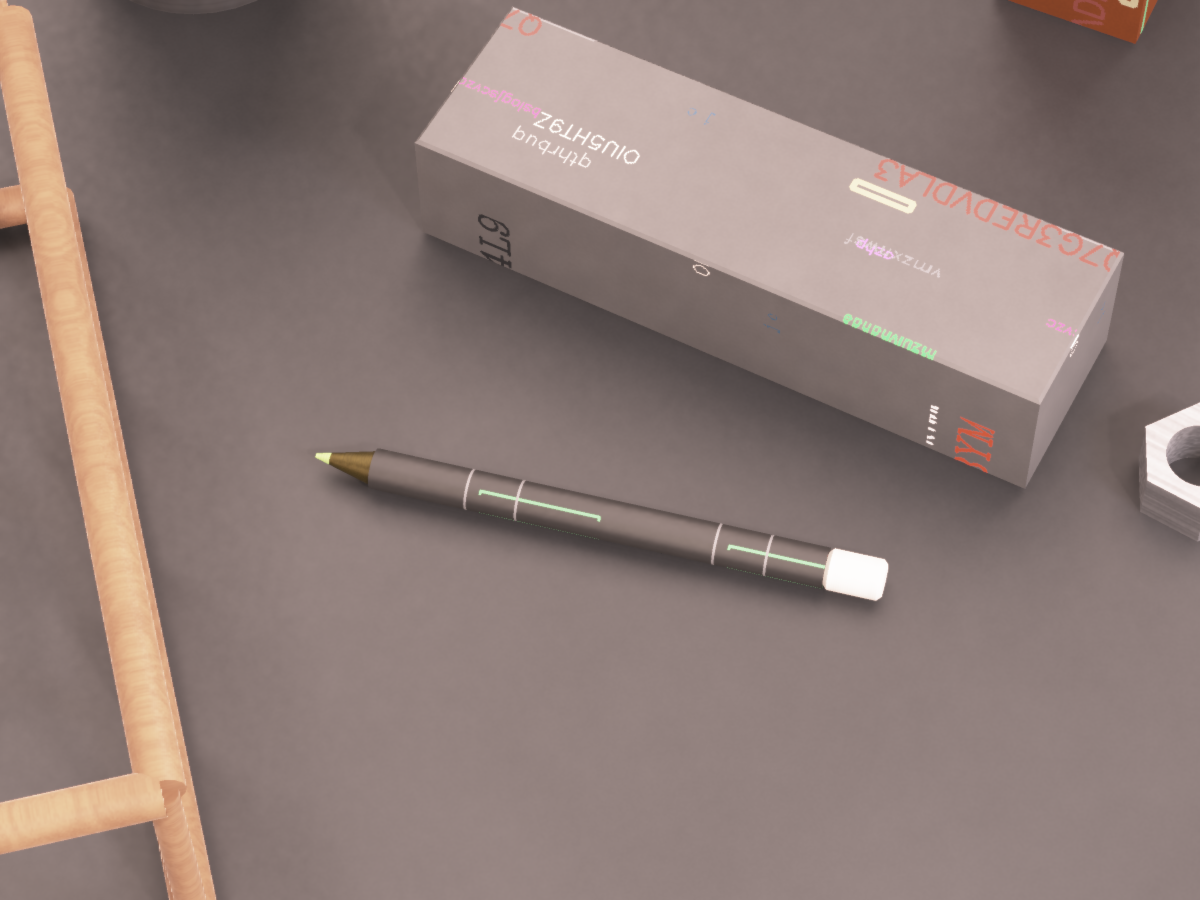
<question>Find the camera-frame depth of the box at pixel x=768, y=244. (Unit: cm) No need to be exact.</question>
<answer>76 centimeters.</answer>
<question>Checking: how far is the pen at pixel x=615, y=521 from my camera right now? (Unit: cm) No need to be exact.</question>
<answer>75 centimeters.</answer>
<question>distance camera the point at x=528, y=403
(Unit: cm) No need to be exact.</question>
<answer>78 centimeters.</answer>
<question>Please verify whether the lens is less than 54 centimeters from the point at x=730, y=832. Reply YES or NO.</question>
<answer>NO.</answer>
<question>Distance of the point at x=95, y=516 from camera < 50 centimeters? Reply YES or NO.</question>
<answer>NO.</answer>
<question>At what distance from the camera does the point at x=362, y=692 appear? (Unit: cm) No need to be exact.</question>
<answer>74 centimeters.</answer>
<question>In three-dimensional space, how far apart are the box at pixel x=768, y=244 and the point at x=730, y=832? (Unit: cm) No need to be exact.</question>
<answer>14 centimeters.</answer>
